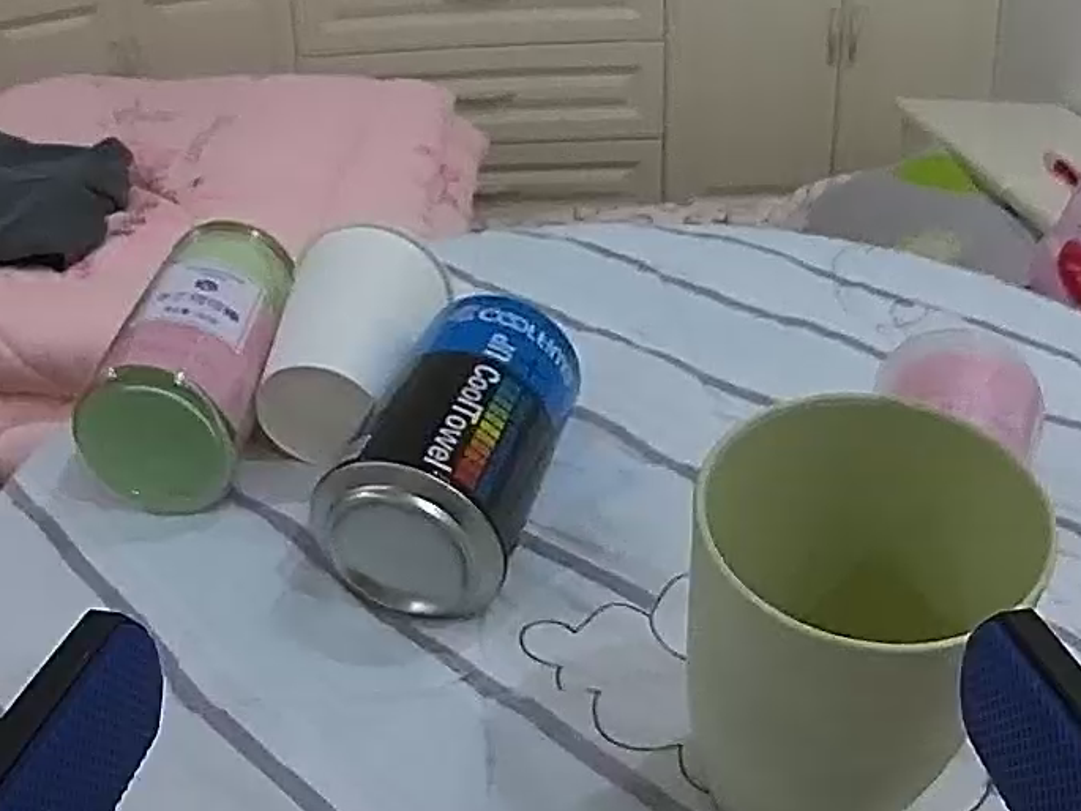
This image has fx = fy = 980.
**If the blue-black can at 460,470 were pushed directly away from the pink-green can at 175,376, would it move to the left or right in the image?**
Right.

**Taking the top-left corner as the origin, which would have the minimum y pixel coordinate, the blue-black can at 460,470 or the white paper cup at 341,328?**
The white paper cup.

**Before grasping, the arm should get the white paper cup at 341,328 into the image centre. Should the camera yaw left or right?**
Left.

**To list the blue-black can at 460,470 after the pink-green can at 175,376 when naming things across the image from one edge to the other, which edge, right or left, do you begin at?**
Left.

